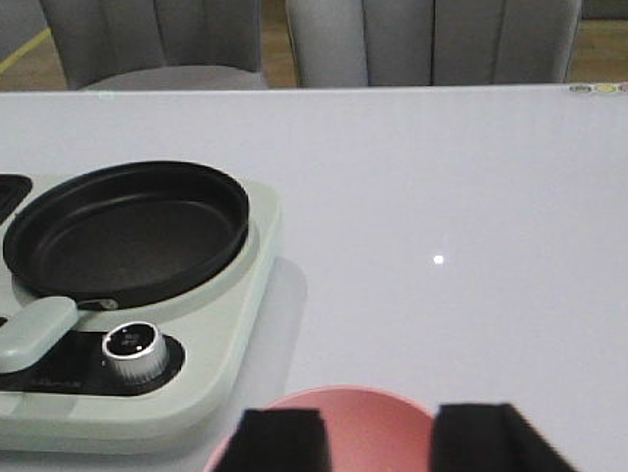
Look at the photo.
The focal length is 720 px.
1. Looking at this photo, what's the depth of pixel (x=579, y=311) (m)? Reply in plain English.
Looks like 0.511 m.
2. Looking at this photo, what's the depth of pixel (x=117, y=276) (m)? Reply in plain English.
Looks like 0.491 m.
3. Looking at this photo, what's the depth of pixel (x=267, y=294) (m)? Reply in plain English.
Looks like 0.555 m.
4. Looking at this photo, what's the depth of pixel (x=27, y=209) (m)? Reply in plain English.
Looks like 0.531 m.
